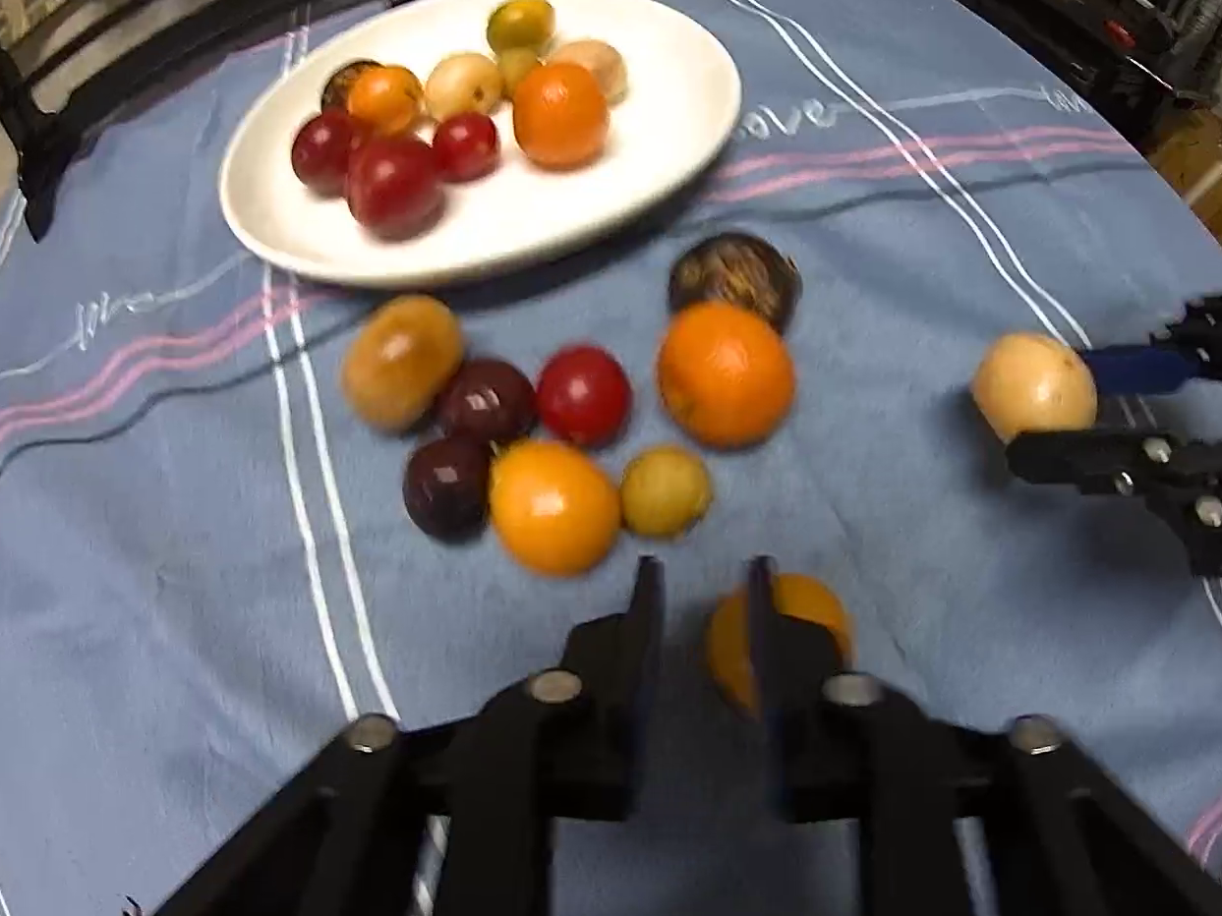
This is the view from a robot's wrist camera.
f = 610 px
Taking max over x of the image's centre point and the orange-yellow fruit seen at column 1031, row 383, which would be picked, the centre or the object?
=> The object.
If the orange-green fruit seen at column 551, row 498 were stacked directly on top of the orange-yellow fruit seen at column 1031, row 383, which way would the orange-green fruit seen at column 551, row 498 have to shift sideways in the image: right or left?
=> Right.
